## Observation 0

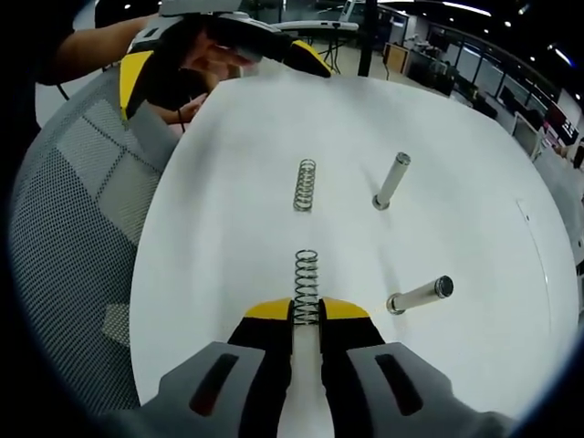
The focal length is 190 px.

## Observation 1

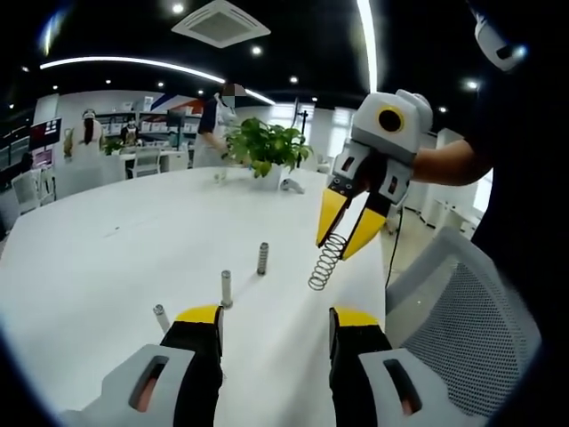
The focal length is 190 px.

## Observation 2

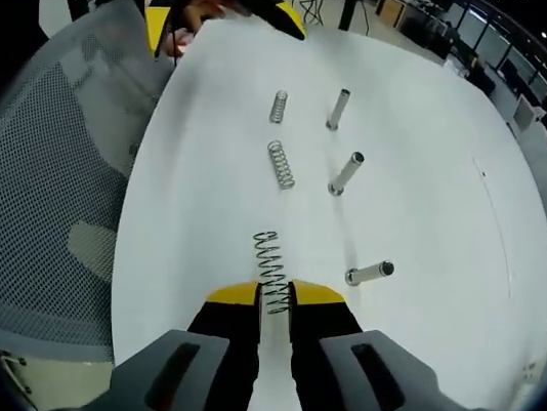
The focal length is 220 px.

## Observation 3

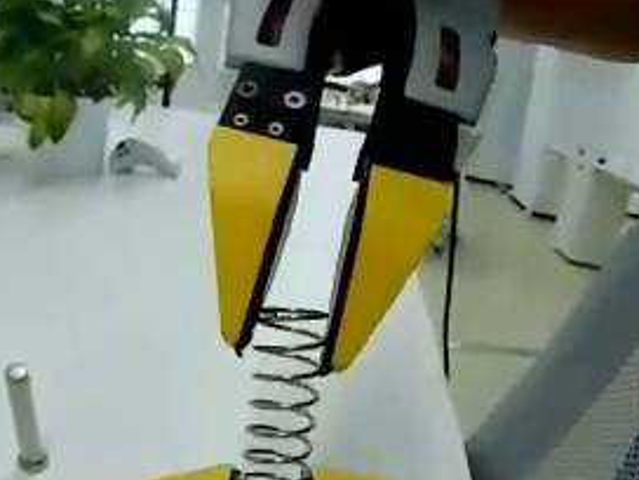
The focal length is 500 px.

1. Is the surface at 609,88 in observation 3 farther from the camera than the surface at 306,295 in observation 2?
yes
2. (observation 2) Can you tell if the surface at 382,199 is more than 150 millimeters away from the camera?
yes
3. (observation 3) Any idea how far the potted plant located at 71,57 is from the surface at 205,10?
4785 millimeters
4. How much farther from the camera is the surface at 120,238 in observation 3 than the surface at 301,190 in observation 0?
334 millimeters
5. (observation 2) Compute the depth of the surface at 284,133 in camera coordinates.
246 millimeters
